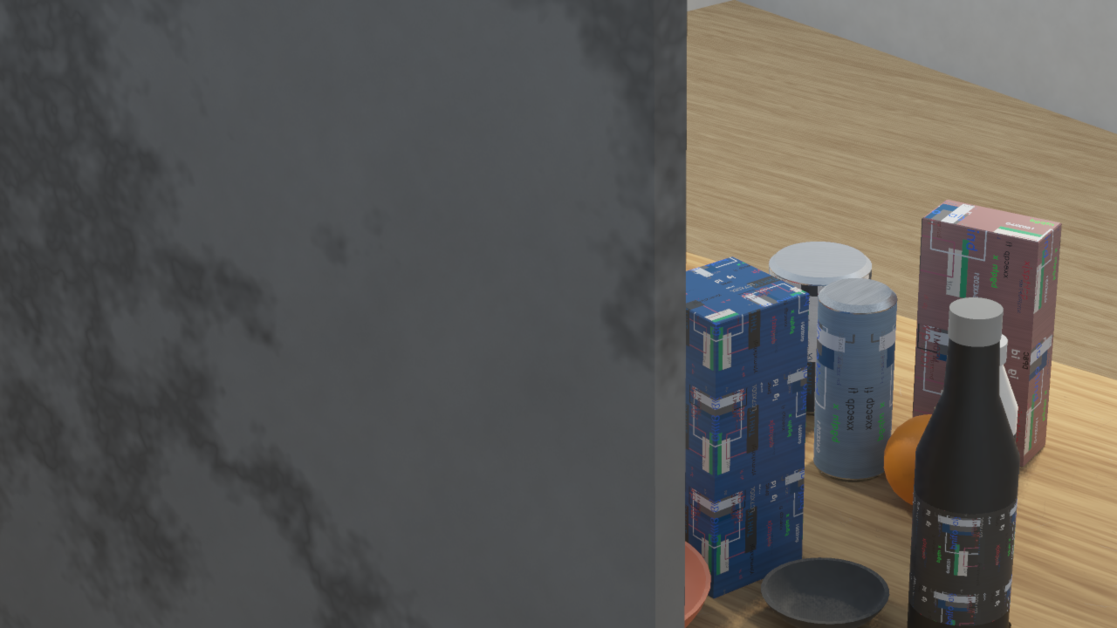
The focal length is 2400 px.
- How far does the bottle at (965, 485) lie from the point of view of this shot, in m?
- 1.37m.
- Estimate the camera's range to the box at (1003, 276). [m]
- 1.62m.
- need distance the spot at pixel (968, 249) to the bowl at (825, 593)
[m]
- 0.27m.
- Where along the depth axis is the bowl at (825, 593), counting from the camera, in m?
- 1.51m.
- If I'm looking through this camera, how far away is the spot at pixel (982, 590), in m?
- 1.40m.
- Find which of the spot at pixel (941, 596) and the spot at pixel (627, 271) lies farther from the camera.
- The spot at pixel (941, 596).
